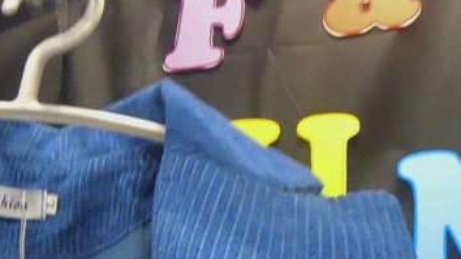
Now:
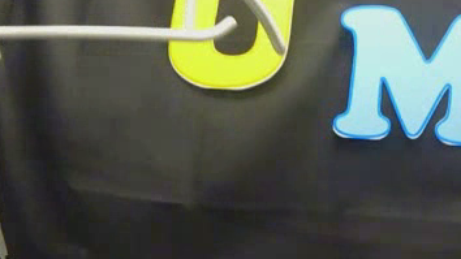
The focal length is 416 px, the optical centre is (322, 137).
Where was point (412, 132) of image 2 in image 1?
out of view
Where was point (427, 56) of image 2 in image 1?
out of view
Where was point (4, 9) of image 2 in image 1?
hidden
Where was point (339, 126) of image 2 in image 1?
out of view
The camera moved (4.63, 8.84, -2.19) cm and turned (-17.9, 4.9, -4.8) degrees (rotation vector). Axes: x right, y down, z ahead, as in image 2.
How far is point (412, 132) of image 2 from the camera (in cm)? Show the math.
Same point in image 1: out of view, so can't triangulate
Depth ~ 75.4 cm
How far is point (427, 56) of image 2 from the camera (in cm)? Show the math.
Same point in image 1: out of view, so can't triangulate
Depth ~ 75.5 cm
